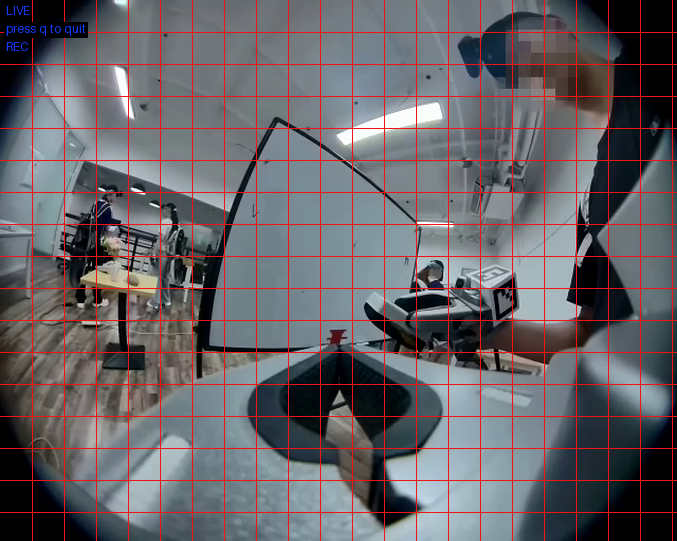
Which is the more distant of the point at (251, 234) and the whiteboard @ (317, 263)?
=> The whiteboard @ (317, 263).
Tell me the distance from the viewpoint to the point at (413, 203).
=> 3795mm.
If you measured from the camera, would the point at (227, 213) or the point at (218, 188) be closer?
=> The point at (218, 188).
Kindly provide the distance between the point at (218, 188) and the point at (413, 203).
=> 5017mm.
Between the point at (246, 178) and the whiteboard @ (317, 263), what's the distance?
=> 459mm.
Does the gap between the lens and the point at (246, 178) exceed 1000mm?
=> No.
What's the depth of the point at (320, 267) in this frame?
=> 734mm.
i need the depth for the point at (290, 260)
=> 641mm.
